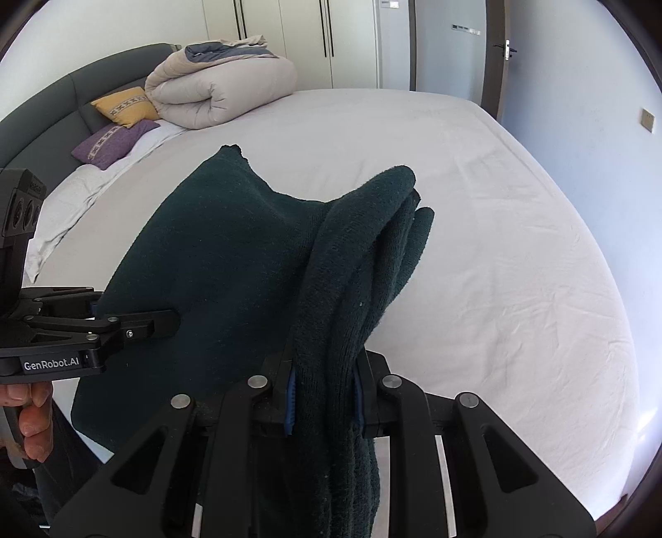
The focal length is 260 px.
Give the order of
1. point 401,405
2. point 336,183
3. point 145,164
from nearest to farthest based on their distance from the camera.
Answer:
point 401,405 → point 336,183 → point 145,164

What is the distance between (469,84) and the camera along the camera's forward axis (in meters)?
2.264

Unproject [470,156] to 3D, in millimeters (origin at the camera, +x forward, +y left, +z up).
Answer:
(678, -469, 390)

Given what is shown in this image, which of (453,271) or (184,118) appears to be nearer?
(453,271)

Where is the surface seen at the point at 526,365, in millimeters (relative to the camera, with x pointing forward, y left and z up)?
(294, -311, -138)

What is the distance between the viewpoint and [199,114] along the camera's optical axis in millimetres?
982

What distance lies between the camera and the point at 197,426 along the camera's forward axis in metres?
0.062

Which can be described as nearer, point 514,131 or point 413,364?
point 413,364

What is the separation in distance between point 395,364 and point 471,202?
433mm

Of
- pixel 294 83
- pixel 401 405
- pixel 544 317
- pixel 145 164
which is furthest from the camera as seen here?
pixel 294 83

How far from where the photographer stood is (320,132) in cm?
86.5

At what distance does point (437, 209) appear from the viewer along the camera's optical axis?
1.697 feet

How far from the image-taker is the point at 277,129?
0.931 meters

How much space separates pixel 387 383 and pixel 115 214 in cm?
100.5

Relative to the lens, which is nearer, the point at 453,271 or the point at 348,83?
the point at 453,271

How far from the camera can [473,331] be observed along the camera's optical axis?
0.344m

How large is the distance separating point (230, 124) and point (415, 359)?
1.299 m

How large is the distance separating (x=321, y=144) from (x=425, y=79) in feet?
8.622

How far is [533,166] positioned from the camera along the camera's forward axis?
24.97 inches

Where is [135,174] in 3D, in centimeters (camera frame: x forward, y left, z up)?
(87.8, 87.4, 46.5)

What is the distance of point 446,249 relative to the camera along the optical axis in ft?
1.458

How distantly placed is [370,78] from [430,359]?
2.406 m

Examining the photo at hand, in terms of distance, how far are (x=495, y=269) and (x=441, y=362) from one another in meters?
0.212
